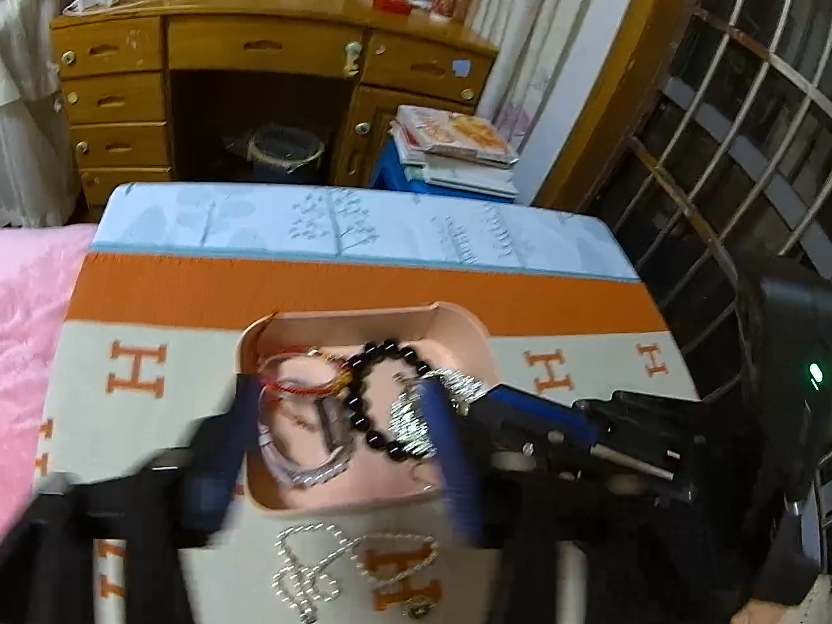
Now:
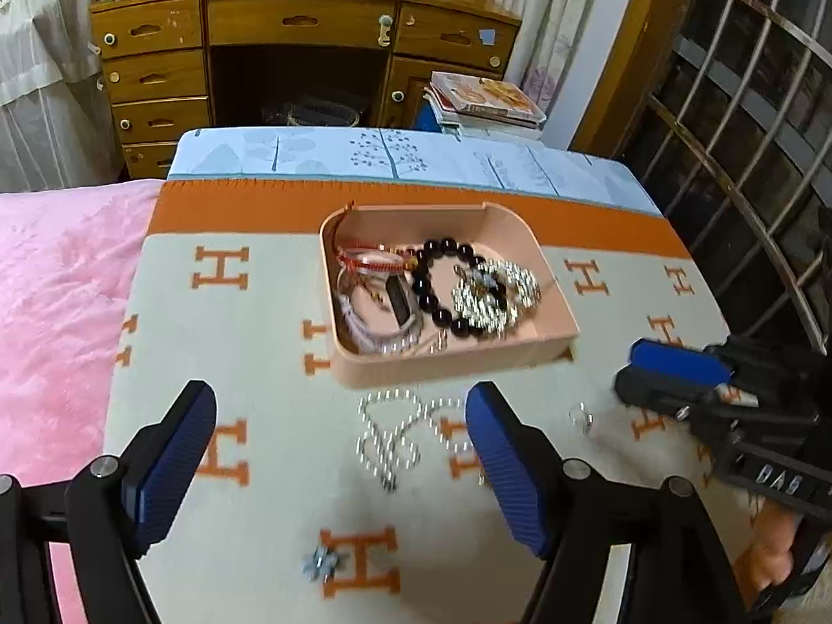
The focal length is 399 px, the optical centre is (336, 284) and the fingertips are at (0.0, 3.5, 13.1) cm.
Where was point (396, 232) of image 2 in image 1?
[330, 333]
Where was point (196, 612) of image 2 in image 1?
out of view
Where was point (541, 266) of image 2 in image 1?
[491, 374]
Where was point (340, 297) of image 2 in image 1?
[258, 422]
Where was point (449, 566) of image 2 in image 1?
out of view
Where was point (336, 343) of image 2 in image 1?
[251, 474]
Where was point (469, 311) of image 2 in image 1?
[406, 435]
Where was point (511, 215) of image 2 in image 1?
[462, 314]
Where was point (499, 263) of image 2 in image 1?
[445, 370]
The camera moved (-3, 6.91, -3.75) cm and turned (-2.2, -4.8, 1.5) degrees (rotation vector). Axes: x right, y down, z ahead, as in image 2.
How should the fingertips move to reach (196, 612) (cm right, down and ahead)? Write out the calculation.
In image 1: out of view, so can't triangulate
Depth ≈ 16.3 cm
Right of the camera ≈ -8.2 cm
Down from the camera ≈ 19.3 cm
Offset = (right, down, depth) - fingertips = (-8.2, 19.3, 16.3) - (0.0, 3.5, 13.1) = (-8.2, 15.8, 3.2) cm
Would closing now pinch that exact spot? no
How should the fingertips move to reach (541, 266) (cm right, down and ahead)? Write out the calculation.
In image 1: (491, 374)
Lens distortion: too large to triangulate
Depth ≈ 28.6 cm
Right of the camera ≈ 16.3 cm
Down from the camera ≈ -1.4 cm
Offset = (right, down, depth) - fingertips = (16.3, -1.4, 28.6) - (0.0, 3.5, 13.1) = (16.3, -4.9, 15.5) cm
Would closing now pinch that exact spot? no
